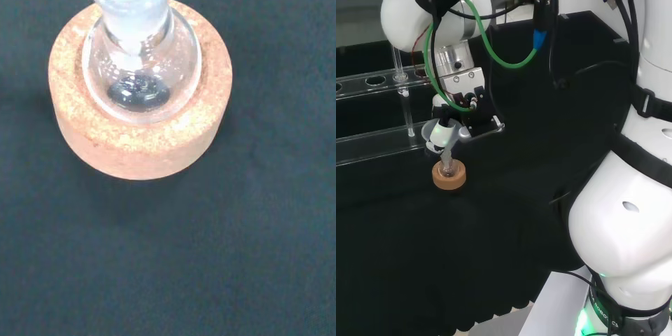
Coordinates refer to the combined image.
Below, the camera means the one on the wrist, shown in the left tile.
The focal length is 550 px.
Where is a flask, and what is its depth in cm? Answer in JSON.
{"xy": [140, 64], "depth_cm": 21.6}
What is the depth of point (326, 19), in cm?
27.9
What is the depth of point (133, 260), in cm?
23.6
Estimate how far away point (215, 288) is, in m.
0.233
